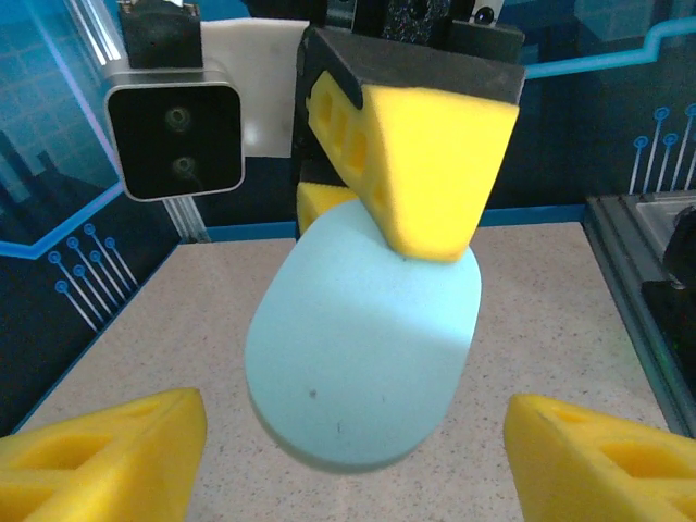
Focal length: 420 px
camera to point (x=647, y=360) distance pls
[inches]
16.8 in

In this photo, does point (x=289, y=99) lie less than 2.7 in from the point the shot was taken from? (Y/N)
N

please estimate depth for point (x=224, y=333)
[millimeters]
583 mm

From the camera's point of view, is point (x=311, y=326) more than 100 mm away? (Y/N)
N

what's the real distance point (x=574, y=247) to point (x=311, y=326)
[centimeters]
59.8 cm

